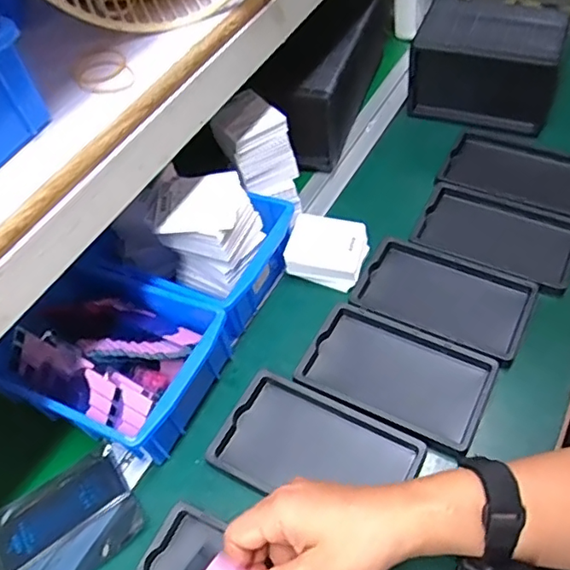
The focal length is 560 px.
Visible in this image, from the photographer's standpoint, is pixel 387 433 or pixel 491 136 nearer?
pixel 387 433

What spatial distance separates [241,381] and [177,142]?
213 millimetres

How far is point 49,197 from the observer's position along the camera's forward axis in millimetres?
356

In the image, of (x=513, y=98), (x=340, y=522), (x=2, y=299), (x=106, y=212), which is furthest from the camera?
(x=513, y=98)

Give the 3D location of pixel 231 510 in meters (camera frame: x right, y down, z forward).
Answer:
(-0.041, 0.177, 0.435)

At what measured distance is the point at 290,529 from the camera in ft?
1.069

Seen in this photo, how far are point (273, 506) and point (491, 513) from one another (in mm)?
133

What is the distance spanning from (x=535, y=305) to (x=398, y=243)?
0.147 m

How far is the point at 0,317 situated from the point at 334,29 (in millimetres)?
547

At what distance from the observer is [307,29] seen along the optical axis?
0.698m

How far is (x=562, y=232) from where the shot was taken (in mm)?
554

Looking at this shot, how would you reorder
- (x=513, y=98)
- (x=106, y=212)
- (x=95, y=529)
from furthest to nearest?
1. (x=513, y=98)
2. (x=95, y=529)
3. (x=106, y=212)

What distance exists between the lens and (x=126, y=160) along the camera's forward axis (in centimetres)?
40.5

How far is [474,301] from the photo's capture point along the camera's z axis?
538 mm

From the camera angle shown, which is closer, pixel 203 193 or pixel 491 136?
pixel 203 193

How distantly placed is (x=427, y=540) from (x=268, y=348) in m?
0.253

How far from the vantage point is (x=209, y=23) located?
0.439 m

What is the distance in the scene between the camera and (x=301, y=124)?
0.622 metres

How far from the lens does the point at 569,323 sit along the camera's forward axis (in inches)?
19.80

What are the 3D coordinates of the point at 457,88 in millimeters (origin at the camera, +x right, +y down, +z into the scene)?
(202, -227, 644)

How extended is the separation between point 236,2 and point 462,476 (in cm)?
39.0

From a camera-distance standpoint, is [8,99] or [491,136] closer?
[8,99]

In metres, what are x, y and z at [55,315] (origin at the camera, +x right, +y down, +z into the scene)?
(-0.205, 0.029, 0.526)
